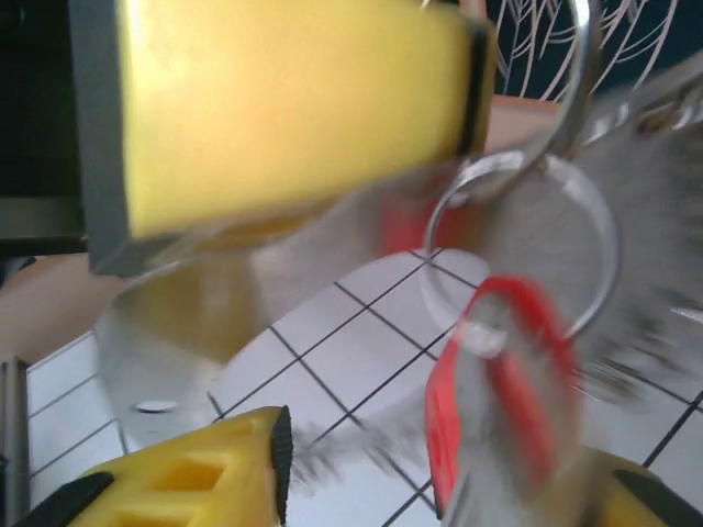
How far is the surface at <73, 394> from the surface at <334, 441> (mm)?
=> 372 mm
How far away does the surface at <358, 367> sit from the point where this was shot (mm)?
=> 455 mm
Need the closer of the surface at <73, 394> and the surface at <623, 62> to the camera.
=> the surface at <623, 62>
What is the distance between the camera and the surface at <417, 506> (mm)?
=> 335 mm
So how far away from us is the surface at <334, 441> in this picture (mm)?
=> 397 mm
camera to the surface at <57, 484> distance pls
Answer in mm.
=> 448 mm
